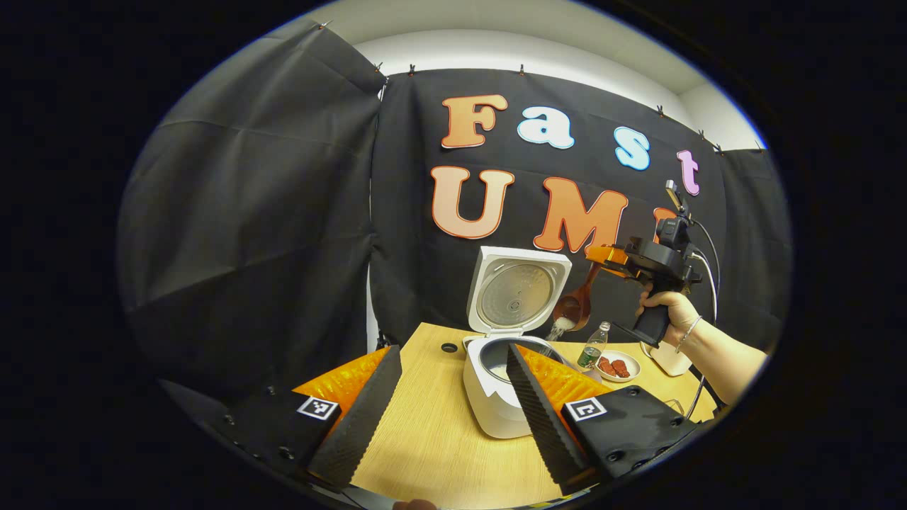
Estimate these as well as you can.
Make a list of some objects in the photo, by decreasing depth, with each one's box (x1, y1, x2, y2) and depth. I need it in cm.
- orange letter: [431, 166, 514, 239]; 84.9 cm
- orange letter: [441, 94, 507, 149]; 77.7 cm
- orange letter: [534, 177, 628, 253]; 75.2 cm
- blue letter: [517, 106, 575, 149]; 70.9 cm
- white rice cooker: [463, 246, 572, 438]; 50.3 cm
- clear plastic bottle: [578, 322, 610, 368]; 49.9 cm

